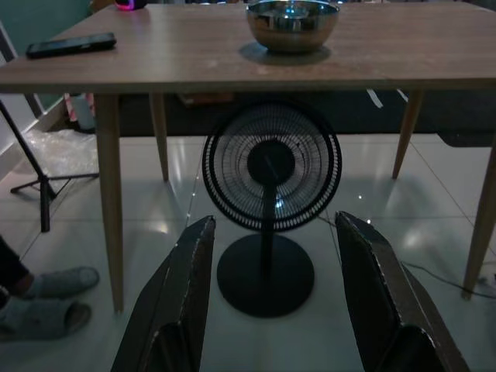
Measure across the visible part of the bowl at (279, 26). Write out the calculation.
True size: about 15.6 cm
Endpoints: (249, 26), (334, 26)
Size in the image = 334 - 249 = 85 px
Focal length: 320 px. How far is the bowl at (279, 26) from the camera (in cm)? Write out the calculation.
Distance = focal length * true size / size in the image = 320 * 15.6 / 85 = 58.7 cm
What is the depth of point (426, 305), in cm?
7.1
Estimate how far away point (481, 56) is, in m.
0.572
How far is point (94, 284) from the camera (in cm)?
100.8
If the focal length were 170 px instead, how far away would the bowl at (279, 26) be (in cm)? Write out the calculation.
Distance = focal length * true size / size in the image = 170 * 15.6 / 85 = 31.2 cm
